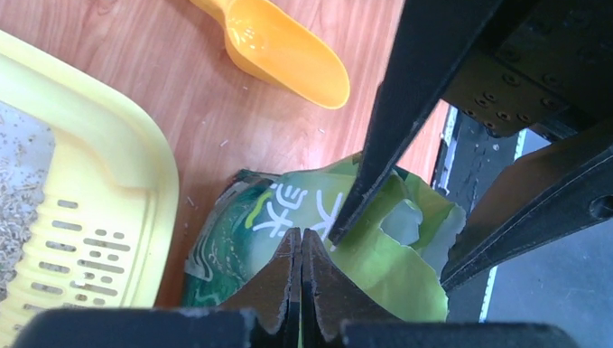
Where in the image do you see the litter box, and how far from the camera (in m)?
(123, 150), 0.220 m

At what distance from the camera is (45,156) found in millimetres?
285

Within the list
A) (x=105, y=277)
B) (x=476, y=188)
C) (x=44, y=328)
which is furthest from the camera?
(x=476, y=188)

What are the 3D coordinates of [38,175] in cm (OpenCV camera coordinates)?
(-19.6, 0.1, 28.2)

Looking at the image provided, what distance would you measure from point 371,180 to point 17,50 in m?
0.204

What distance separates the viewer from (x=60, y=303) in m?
0.213

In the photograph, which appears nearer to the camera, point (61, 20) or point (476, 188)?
point (61, 20)

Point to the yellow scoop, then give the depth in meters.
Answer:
(276, 47), 0.346 meters

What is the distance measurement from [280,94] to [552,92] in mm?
272

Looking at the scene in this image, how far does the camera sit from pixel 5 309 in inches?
8.28

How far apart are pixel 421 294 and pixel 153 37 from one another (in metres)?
0.293

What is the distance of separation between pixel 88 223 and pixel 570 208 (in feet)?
0.753

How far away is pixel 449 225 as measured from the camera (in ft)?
0.548

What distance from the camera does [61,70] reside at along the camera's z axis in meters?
0.221

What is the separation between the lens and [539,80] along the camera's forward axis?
122 mm

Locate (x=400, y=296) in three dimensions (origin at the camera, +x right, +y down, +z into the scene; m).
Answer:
(0.035, 0.046, 0.145)

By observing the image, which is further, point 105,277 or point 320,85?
point 320,85

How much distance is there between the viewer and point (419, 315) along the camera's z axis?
14.0cm

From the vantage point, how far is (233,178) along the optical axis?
342 mm
